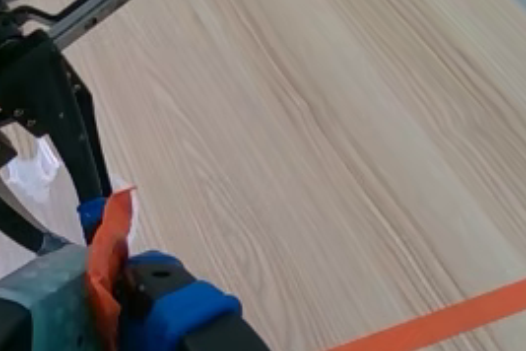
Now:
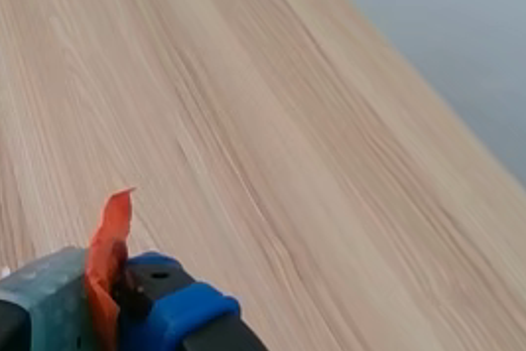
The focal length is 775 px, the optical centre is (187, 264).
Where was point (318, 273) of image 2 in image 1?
[336, 120]
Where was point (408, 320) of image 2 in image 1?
[425, 155]
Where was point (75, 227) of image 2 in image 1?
[103, 99]
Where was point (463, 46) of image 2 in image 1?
out of view
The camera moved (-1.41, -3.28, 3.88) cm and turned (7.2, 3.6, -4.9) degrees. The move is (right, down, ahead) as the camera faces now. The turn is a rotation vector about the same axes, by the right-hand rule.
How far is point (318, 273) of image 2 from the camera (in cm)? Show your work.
In image 1: (336, 120)
Lens distortion: small
With the camera's turn undone = (336, 120) rotated by (-7.2, -3.6, 4.9) degrees = (292, 231)
Parallax in y = 231 - 273 = -42 px
Pixels from centre = 231 - 264 = -33 px
Depth = (focal length * move down - pixels from centre * move ahead) / parallax = (775 * (-3.28) - (-33) * 3.88) / (-42) = (-2542 - (-128.04)) / (-42) = -2413.96 / (-42) = 57.5 cm
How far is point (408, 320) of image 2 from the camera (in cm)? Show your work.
In image 1: (425, 155)
Lens distortion: small
With the camera's turn undone = (425, 155) rotated by (-7.2, -3.6, 4.9) degrees = (375, 272)
Parallax in y = 272 - 320 = -48 px
Pixels from centre = 272 - 264 = 8 px
Depth = (focal length * move down - pixels from centre * move ahead) / parallax = (775 * (-3.28) - 8 * 3.88) / (-48) = (-2542 - 31.04) / (-48) = -2573.04 / (-48) = 53.6 cm
